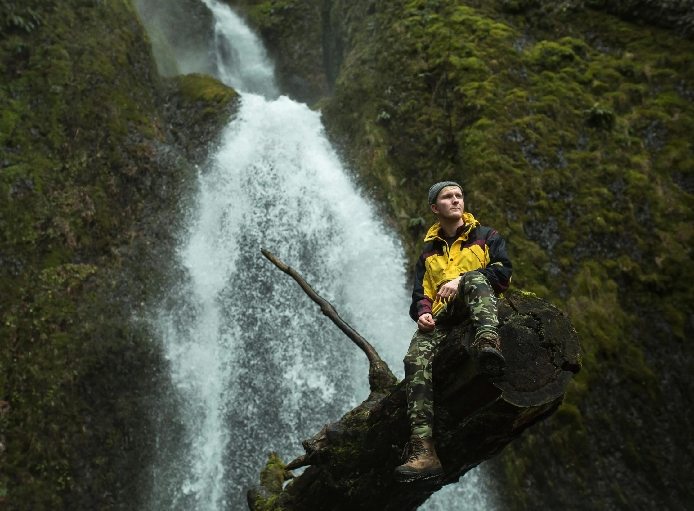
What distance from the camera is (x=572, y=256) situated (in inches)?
319

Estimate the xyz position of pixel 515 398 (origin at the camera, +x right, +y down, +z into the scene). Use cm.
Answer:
(85, 73, 243)

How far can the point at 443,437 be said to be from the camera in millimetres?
2828

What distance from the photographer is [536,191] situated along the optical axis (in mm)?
8719

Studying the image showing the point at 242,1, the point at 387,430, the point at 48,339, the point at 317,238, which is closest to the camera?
the point at 387,430

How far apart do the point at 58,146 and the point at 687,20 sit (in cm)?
1334

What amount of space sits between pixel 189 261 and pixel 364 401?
22.0ft

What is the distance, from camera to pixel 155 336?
8617 millimetres

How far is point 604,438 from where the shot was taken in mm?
6766

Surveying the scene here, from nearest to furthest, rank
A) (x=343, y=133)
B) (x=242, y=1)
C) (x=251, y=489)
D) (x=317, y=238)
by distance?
(x=251, y=489)
(x=317, y=238)
(x=343, y=133)
(x=242, y=1)

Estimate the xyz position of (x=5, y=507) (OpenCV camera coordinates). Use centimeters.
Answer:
(-480, 354, 673)

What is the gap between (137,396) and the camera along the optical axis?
26.3ft

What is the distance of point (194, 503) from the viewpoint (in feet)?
23.9

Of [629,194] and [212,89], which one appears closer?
[629,194]

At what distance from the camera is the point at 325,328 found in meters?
8.66

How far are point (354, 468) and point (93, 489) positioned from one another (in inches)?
227

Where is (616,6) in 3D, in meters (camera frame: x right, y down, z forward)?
(6.29, -5.80, 11.17)

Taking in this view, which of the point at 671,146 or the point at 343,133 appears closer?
the point at 671,146

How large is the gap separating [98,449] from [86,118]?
23.0ft

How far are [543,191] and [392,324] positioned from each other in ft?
12.0

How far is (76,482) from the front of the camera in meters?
7.26

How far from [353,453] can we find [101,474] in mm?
5789
